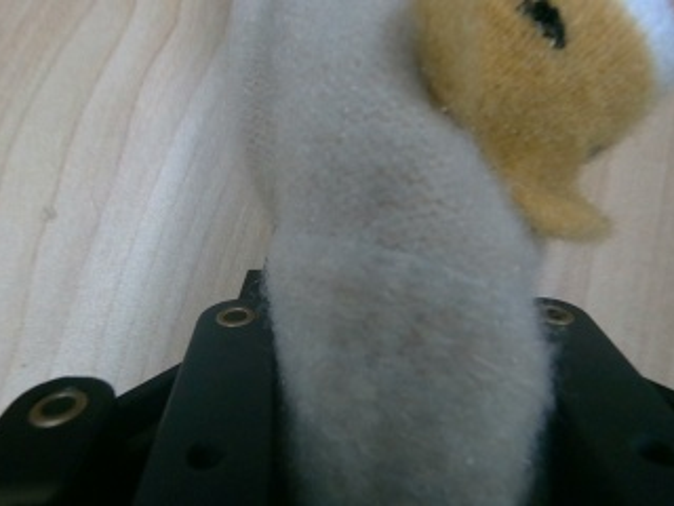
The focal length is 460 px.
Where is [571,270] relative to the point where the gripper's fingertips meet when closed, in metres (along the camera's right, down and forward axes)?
(0.059, 0.003, 0.022)

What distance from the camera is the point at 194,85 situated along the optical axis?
141 millimetres

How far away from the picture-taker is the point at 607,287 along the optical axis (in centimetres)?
13.3

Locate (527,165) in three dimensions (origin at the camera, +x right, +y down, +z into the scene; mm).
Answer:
(29, -13, 70)

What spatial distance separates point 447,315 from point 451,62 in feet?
0.118

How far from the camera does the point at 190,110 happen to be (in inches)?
5.46

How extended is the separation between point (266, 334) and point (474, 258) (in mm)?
37

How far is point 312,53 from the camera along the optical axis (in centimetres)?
6.8

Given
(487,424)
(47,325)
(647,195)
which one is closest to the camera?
(487,424)

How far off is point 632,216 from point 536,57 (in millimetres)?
98

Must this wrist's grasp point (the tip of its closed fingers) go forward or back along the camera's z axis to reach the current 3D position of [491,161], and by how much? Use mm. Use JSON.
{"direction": "back", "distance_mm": 43}

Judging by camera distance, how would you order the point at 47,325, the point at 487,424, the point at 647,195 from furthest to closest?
the point at 647,195 > the point at 47,325 > the point at 487,424

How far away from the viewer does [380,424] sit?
6.1 cm

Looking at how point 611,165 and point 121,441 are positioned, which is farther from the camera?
point 611,165

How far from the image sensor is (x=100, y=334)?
0.120 metres

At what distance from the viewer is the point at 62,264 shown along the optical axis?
0.407ft

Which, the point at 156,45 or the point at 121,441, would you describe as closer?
the point at 121,441

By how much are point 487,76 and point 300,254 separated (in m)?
0.038

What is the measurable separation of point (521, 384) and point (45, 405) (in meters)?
0.066

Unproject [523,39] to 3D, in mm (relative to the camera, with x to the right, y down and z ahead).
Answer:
(27, -31, 65)

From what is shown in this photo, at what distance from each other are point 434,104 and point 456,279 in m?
0.025

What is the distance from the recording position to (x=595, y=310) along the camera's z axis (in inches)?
5.16

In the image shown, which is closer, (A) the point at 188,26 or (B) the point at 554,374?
(B) the point at 554,374

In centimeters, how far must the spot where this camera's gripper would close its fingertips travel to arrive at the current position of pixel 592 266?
7.0

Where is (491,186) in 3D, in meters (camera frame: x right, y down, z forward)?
(0.023, -0.010, 0.067)

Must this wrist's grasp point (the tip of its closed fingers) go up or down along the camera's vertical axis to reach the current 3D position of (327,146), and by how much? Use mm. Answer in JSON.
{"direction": "up", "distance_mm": 18}

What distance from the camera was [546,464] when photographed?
0.063m
